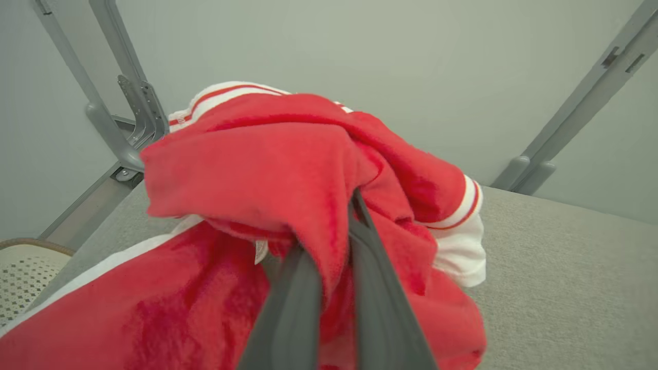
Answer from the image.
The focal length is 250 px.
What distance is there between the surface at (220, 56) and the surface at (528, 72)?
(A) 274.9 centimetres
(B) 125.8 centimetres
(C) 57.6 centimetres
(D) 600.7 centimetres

C

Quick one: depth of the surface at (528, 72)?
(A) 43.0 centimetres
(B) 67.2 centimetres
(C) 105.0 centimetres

A

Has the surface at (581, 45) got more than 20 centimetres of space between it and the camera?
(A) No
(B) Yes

B

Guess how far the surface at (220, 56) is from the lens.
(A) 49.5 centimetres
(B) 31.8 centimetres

A

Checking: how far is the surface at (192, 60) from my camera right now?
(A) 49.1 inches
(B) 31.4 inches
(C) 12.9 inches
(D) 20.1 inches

D

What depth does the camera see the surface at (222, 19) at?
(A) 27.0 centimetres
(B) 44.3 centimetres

B

